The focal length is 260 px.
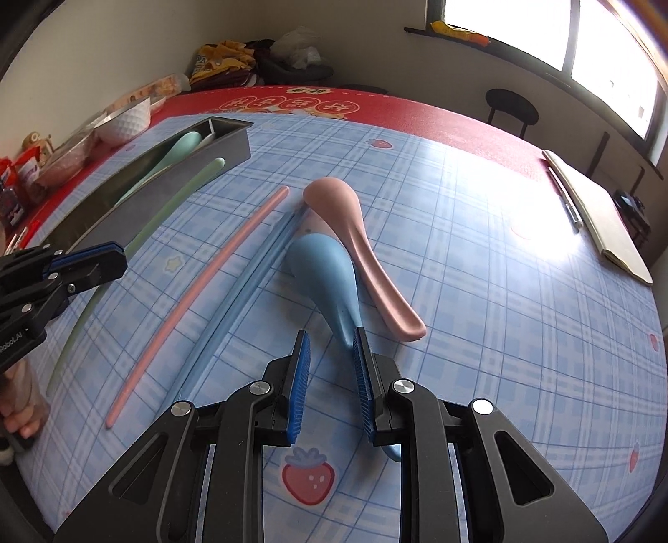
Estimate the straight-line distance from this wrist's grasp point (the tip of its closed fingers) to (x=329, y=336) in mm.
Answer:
9

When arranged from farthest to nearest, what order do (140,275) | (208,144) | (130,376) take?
(208,144) > (140,275) > (130,376)

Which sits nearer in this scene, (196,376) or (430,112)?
(196,376)

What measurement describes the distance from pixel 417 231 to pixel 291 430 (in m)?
0.161

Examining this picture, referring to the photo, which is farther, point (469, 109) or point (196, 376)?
point (469, 109)

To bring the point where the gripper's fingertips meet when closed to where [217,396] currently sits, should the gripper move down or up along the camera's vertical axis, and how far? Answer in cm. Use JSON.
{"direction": "down", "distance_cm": 2.5}

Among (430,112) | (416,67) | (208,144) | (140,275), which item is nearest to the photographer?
(140,275)

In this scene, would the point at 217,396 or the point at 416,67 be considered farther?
the point at 416,67

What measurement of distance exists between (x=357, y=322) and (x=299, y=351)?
0.128 feet

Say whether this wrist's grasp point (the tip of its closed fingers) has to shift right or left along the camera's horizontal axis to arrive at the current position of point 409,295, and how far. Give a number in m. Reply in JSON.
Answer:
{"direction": "right", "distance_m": 0.047}

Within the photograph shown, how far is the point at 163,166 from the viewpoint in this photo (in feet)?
0.724

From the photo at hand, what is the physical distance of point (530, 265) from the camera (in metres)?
0.165

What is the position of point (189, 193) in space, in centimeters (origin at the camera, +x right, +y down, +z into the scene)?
(-8.7, -5.3, 13.7)

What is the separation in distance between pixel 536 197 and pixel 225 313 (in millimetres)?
343

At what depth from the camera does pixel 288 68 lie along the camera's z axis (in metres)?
0.789

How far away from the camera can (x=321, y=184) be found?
0.179 metres

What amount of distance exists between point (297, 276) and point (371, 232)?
0.069m

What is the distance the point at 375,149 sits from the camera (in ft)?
0.857

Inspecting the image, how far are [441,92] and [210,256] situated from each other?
118.3 cm

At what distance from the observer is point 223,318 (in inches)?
5.50

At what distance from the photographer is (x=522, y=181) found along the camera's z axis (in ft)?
0.799

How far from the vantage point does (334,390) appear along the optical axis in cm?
11.9

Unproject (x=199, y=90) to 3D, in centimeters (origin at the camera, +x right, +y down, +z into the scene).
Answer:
(-44.3, -64.2, 62.3)

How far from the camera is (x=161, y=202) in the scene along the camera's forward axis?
0.192 metres

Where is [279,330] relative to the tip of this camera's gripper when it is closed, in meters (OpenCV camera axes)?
(-0.029, -0.008, 0.010)

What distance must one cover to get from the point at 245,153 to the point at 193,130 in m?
0.088

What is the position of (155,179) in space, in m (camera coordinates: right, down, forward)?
(-0.148, -0.084, 0.172)
